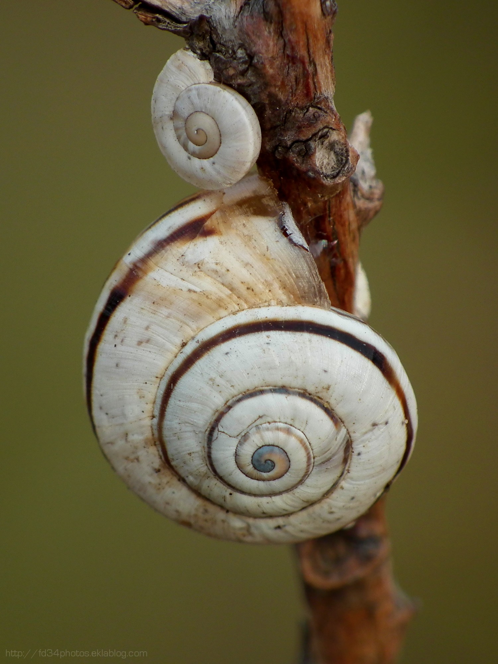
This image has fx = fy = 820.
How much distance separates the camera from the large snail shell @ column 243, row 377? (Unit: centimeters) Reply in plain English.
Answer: The camera is 3.8 centimeters from the large snail shell @ column 243, row 377.
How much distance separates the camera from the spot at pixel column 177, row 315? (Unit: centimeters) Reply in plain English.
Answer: The camera is 3.9 centimeters from the spot at pixel column 177, row 315.
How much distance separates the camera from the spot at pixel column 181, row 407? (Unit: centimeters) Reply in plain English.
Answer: The camera is 3.9 centimeters from the spot at pixel column 181, row 407.
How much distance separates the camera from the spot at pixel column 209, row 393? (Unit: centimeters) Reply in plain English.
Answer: The camera is 3.8 centimeters from the spot at pixel column 209, row 393.
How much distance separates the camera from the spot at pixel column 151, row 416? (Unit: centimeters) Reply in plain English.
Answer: The camera is 4.0 centimeters from the spot at pixel column 151, row 416.
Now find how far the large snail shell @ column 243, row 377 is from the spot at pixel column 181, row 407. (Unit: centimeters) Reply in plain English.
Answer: Roughly 0.3 centimeters in a straight line.
